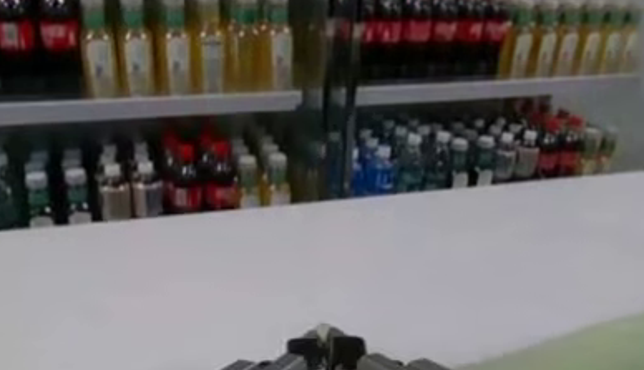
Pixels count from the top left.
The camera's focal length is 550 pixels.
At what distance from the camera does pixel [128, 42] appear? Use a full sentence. Looking through the camera, pixel [128, 42] is about 1043 mm away.
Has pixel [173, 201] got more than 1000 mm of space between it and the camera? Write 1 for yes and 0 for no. 1
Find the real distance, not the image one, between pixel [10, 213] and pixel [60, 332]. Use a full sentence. Measured in 3D, the distance from pixel [10, 213] to pixel [60, 332] is 888 mm.
